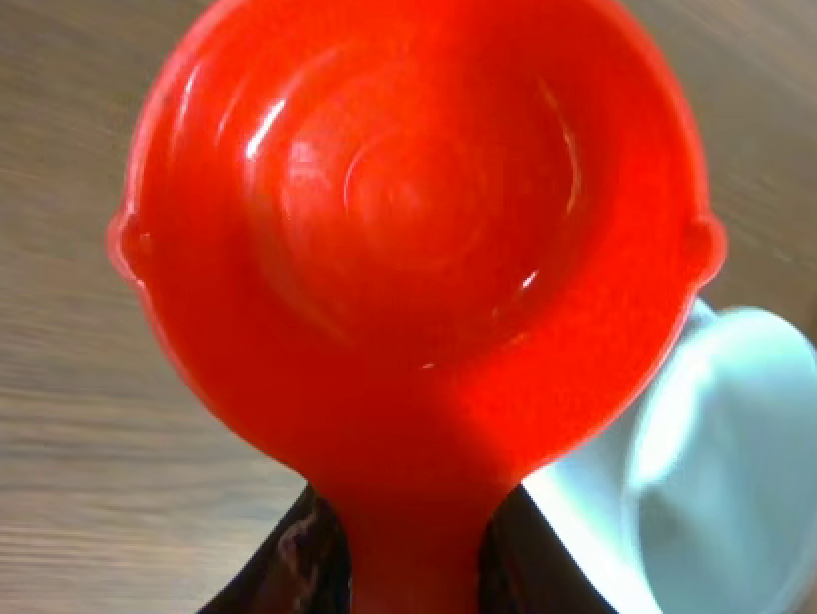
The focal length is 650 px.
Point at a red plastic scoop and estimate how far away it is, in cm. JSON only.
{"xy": [416, 245], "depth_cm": 9.3}
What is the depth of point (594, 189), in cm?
9.3
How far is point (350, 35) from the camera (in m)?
0.085
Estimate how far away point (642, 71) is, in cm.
8.3
